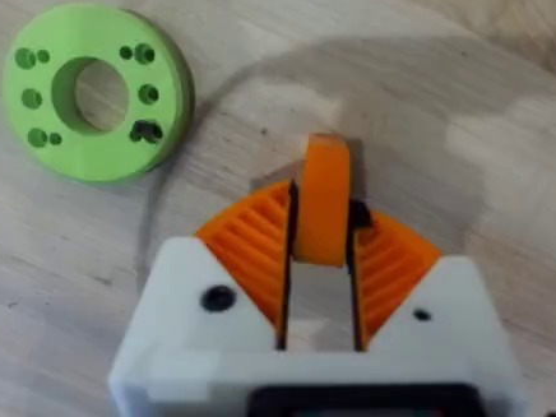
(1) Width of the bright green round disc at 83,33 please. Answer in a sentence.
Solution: It measures about 90 millimeters.
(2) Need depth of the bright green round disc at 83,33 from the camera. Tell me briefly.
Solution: Approximately 222 millimeters.
